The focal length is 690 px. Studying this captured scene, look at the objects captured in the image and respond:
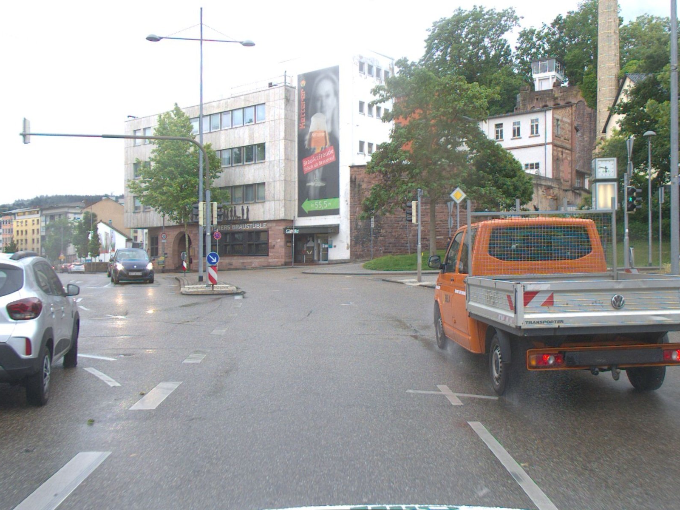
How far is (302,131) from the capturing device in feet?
194

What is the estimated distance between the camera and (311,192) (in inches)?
2293

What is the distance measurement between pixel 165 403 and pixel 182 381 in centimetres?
121

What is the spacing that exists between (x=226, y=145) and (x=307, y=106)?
9.27 meters

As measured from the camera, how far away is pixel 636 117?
1454 inches

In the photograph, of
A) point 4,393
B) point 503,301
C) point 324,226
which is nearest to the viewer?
point 4,393

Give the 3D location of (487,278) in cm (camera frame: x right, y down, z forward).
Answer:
(171, 26, 789)

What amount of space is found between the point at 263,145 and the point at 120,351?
52.4 metres

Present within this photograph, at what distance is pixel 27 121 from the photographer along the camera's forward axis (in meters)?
26.3

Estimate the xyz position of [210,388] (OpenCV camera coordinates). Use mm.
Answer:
(-1466, 1443, 7870)

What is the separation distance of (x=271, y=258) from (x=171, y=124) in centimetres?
1400

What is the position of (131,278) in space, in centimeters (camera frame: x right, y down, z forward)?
(-955, 103, 3183)

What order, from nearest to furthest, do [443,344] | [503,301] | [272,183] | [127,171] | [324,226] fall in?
[503,301] < [443,344] < [324,226] < [272,183] < [127,171]

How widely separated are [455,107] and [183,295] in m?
20.9

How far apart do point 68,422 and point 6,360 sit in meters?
0.77

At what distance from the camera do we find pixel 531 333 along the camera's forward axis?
6210mm

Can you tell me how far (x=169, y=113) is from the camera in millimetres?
68829

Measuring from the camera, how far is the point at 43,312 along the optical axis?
21.9 feet

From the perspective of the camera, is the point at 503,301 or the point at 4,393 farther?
the point at 503,301

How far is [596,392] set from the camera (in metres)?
6.63

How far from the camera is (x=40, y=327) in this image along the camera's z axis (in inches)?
258

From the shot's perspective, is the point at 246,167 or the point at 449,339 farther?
the point at 246,167

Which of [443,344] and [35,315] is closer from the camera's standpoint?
[35,315]
